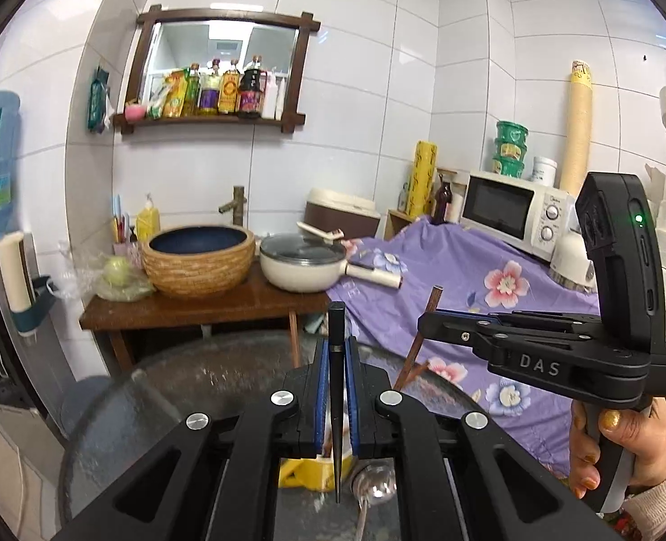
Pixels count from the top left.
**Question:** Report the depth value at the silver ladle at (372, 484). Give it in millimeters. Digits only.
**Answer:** 279

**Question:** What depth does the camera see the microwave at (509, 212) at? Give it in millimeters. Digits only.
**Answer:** 847

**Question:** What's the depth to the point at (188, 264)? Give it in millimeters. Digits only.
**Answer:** 661

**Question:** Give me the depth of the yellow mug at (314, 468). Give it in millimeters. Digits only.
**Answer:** 266

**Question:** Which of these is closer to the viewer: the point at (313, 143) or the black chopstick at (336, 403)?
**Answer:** black chopstick at (336, 403)

